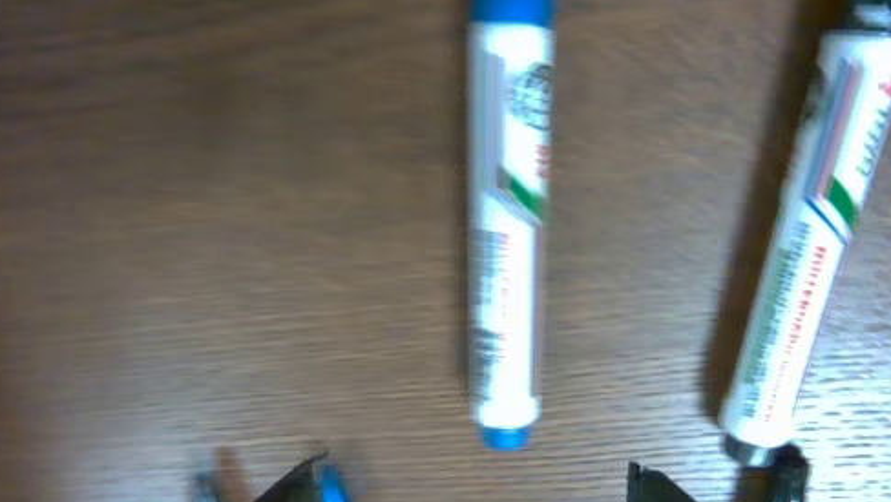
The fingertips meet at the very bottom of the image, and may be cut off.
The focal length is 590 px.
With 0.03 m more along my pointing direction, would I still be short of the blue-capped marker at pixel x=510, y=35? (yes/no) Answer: Yes
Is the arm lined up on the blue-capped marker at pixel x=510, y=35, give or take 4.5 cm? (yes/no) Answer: No
